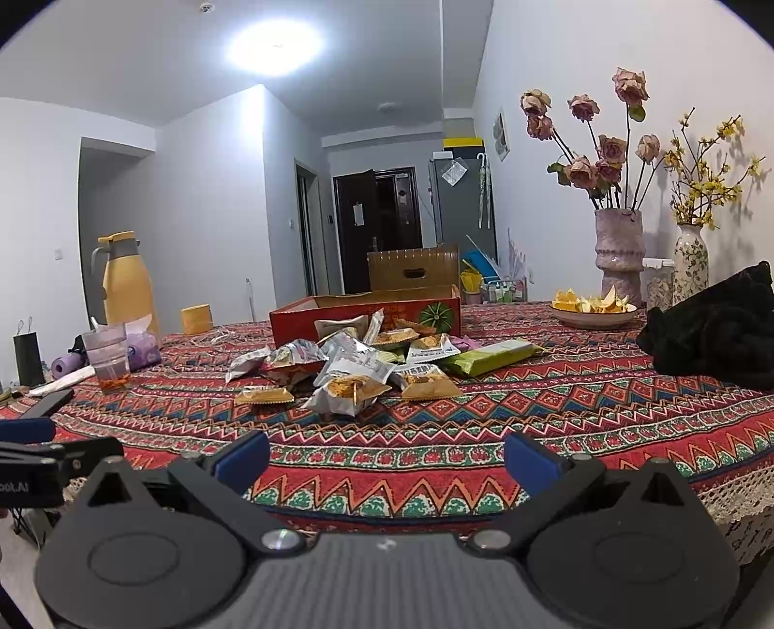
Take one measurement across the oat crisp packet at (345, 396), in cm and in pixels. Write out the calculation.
Actual span ≈ 3.7 cm
Endpoints: (343, 414), (348, 375)
Apparent span = √((348 − 343)² + (414 − 375)²) = 39 px
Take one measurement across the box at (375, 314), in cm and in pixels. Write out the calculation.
Actual span ≈ 32.2 cm
Endpoints: (270, 321), (460, 310)
Apparent span = √((460 − 270)² + (321 − 310)²) = 190 px
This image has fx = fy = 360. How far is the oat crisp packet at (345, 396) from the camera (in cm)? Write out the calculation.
Distance = focal length × actual span / apparent span = 360 × 3.7 / 39 = 34.2 cm
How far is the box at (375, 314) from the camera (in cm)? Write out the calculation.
Distance = focal length × actual span / apparent span = 360 × 32.2 / 190 = 61.0 cm
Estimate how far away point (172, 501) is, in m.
0.07
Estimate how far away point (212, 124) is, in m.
2.65
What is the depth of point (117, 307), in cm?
66.3
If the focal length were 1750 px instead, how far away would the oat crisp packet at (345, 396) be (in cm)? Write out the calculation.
Distance = focal length × actual span / apparent span = 1750 × 3.7 / 39 = 166.0 cm
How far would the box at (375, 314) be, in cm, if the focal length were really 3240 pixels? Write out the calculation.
Distance = focal length × actual span / apparent span = 3240 × 32.2 / 190 = 549.1 cm
